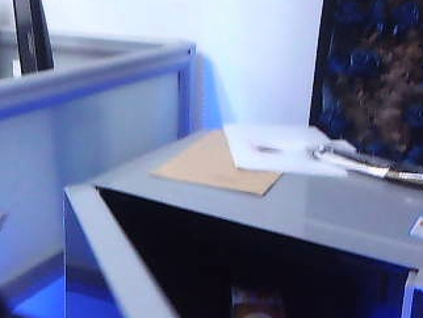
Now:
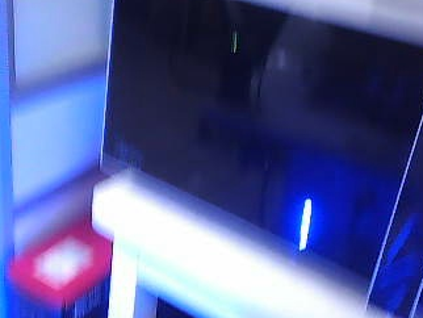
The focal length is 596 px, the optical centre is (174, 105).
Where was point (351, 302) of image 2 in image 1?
out of view
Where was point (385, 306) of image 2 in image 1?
out of view
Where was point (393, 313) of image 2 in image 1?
out of view
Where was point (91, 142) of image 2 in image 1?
out of view
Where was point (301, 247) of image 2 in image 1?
out of view
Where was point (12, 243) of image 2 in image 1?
out of view
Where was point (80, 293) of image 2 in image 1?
out of view
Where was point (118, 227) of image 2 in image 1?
out of view
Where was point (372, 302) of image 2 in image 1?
out of view
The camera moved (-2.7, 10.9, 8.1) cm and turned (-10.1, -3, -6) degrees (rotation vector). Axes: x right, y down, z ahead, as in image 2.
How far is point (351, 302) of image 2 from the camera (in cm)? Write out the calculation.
Match in image 1: out of view, so can't triangulate
Estimated depth ≈ 57.1 cm
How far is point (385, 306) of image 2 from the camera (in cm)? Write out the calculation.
Match in image 1: out of view, so can't triangulate
Estimated depth ≈ 53.6 cm
